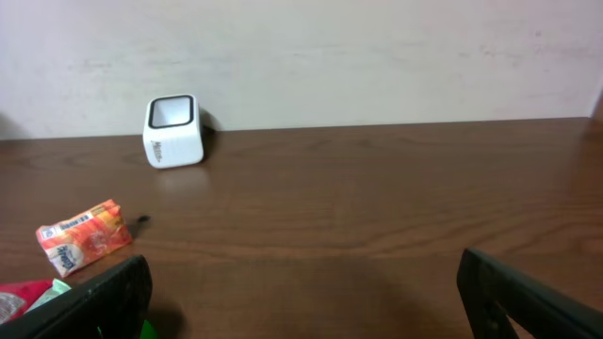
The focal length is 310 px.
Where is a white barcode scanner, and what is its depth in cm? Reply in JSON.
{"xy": [172, 121], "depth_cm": 49.9}
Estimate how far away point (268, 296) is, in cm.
27.8
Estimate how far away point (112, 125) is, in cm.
61.7
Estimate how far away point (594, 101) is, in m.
0.554
